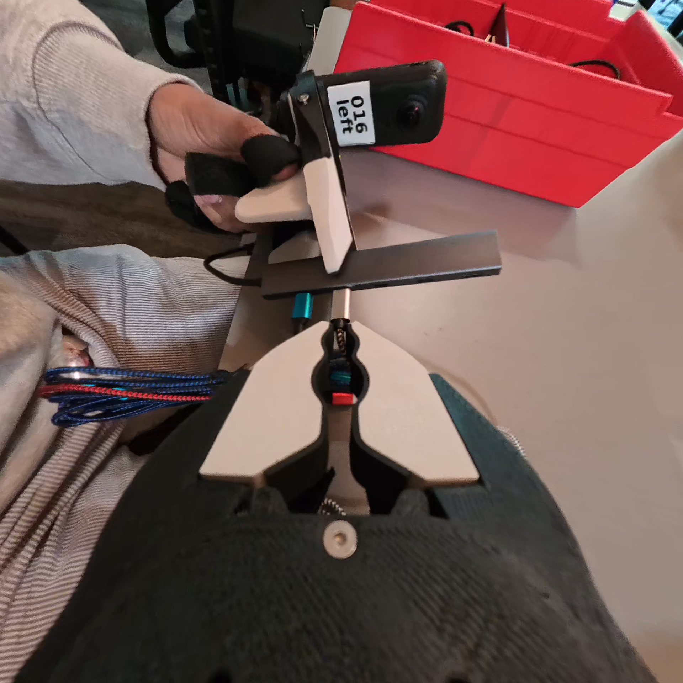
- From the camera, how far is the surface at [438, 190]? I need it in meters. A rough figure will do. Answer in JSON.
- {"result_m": 0.29}
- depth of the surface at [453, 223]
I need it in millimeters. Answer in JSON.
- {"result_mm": 276}
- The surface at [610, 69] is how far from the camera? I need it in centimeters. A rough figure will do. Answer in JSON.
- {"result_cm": 31}
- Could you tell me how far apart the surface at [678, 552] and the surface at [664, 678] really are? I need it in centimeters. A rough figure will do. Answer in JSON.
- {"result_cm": 7}
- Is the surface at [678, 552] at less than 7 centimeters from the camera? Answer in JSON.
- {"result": false}
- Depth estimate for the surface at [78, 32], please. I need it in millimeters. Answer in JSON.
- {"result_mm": 175}
